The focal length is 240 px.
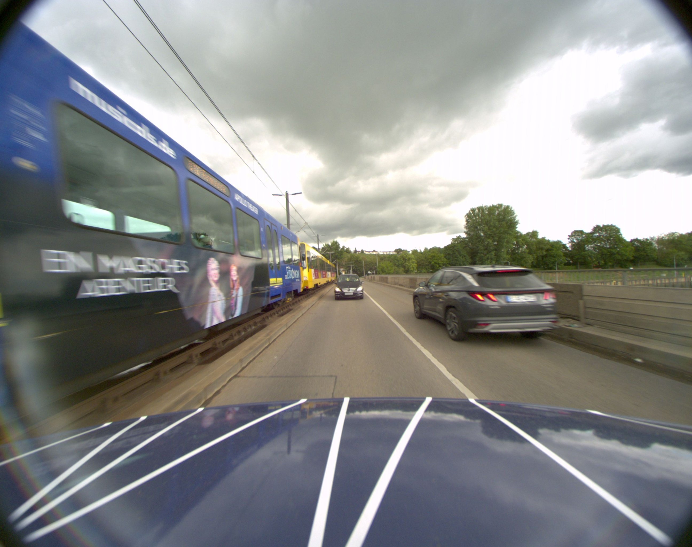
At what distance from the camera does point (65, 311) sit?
2066 millimetres

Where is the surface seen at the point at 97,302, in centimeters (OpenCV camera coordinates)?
(-239, 25, 232)

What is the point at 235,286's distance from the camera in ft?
16.9

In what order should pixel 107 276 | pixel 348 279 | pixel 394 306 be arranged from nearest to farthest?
pixel 107 276
pixel 394 306
pixel 348 279

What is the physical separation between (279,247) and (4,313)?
7.49 m

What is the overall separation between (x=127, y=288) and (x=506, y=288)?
16.6ft

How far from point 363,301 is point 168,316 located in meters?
11.5

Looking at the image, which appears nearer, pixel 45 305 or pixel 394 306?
pixel 45 305

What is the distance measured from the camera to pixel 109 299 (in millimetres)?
2420

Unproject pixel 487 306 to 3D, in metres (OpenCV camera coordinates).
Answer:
(2.33, 0.50, 4.05)

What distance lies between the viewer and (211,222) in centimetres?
755

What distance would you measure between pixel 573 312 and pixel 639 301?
2.03 m

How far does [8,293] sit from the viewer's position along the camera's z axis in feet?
5.60

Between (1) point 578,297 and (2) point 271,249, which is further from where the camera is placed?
(2) point 271,249

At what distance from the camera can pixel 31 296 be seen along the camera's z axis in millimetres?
1833

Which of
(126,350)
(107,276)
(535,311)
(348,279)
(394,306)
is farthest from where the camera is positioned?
(348,279)

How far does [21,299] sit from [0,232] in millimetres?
488

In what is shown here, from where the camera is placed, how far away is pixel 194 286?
3837 millimetres

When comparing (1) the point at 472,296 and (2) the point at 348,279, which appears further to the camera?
(2) the point at 348,279

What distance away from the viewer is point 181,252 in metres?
3.59

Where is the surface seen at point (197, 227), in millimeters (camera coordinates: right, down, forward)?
(-4609, -1487, 7468)

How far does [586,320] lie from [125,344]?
5901 mm

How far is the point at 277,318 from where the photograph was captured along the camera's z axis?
9255 millimetres
